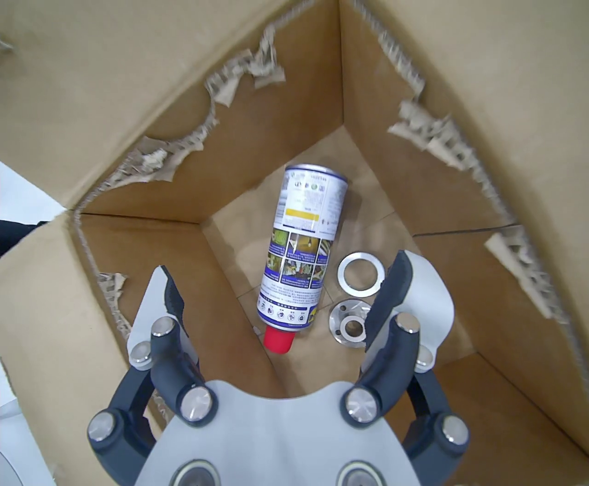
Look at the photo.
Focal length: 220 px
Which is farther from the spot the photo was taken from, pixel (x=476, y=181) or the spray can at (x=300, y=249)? The spray can at (x=300, y=249).
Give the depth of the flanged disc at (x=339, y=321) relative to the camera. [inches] 10.2 in.
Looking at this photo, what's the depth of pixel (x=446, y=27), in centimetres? 8.4 cm.
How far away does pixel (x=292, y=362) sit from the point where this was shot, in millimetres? 283 mm.
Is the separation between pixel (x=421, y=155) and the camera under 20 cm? Yes.
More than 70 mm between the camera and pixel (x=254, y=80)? Yes.
